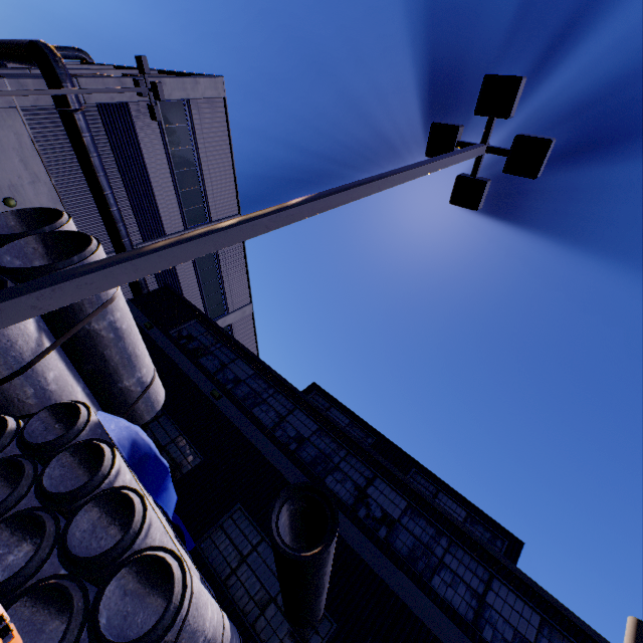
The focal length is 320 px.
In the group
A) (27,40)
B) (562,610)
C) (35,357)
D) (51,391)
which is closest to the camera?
(35,357)

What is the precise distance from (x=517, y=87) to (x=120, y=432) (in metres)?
9.72

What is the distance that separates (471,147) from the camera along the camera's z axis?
20.9 feet

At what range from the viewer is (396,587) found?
8414 mm

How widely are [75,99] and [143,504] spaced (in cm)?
1690

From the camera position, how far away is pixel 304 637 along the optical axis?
25.4 feet

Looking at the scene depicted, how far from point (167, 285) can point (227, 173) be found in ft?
28.8

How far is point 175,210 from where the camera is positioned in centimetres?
2014

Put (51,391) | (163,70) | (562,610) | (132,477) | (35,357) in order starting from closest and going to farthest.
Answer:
(132,477)
(35,357)
(51,391)
(562,610)
(163,70)

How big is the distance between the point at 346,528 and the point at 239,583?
314 centimetres

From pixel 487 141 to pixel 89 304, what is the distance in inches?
368

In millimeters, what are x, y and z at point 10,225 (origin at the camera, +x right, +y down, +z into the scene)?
(-8410, -2595, 8695)

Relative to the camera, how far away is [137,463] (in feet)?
20.5

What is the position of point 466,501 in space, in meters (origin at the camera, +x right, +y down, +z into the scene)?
(5.86, 7.27, 12.97)

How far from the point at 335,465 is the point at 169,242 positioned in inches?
400

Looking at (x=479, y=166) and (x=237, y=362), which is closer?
(x=479, y=166)

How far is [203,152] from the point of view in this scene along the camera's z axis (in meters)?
19.8

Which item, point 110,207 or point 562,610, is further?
point 110,207

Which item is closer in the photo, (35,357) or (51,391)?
(35,357)

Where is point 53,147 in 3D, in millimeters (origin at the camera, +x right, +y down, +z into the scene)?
(-12310, -8014, 14781)

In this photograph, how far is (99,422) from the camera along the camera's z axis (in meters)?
5.98

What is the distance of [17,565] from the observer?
4598mm

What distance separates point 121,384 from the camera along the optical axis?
29.0 ft
